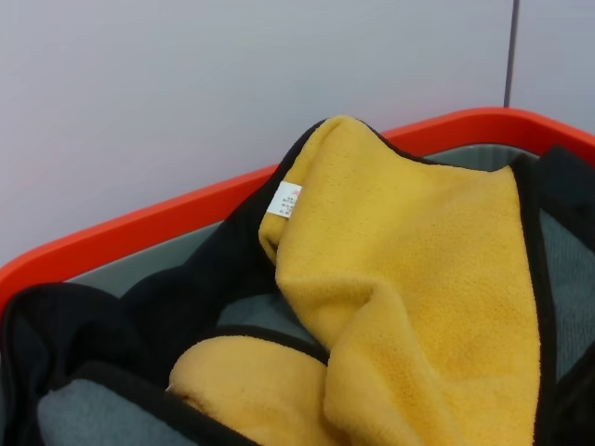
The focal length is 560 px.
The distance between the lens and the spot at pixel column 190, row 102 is 36.4 centimetres.
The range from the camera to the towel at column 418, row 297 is 26.8 centimetres.
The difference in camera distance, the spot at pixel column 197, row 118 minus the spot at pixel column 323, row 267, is 7.8 centimetres.
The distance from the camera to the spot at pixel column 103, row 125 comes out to 35.2 centimetres.
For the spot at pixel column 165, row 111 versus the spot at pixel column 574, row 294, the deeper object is the spot at pixel column 165, row 111.
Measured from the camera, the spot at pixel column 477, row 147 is 40.6 centimetres away.
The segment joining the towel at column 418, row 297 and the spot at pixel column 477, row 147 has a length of 18.0 centimetres.
